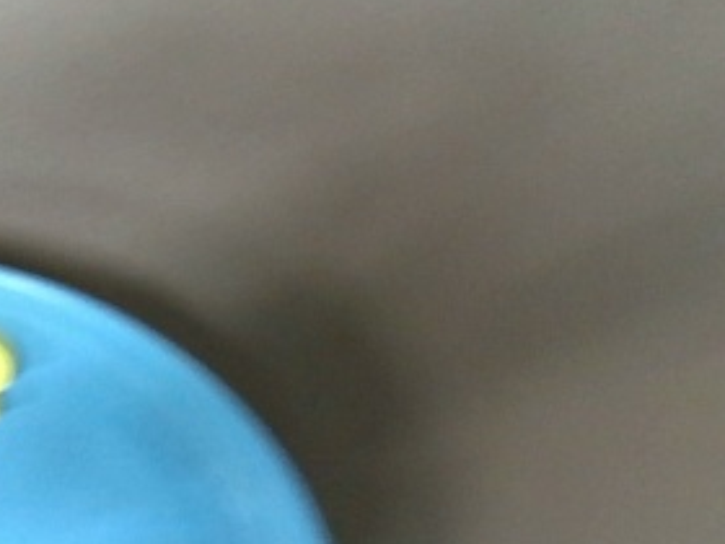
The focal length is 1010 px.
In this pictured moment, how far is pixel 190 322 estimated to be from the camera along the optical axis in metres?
0.226

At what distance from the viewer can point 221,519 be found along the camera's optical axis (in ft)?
0.763

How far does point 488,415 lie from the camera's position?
9.53 inches

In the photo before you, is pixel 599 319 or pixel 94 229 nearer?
pixel 94 229

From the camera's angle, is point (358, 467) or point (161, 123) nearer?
point (161, 123)

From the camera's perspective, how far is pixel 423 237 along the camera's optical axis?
22.7 centimetres

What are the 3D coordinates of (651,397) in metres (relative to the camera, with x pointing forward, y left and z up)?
(0.245, -0.066, -0.029)

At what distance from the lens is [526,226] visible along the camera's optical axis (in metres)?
0.229

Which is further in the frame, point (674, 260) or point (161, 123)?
point (674, 260)

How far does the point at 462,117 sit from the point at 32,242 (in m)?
0.097

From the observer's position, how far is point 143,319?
0.224 meters

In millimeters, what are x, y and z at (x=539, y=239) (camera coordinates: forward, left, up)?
(230, -38, 7)

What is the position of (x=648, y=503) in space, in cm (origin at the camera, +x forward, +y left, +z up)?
(25.5, -6.8, -5.6)

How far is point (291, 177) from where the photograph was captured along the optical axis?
0.219 meters

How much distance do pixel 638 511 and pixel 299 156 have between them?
0.121 meters

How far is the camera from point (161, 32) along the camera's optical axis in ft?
0.675

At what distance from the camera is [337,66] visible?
0.698ft

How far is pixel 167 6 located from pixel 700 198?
121mm

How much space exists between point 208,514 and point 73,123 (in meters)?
0.096

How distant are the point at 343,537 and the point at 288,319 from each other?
59 mm

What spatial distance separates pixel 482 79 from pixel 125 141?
0.076m
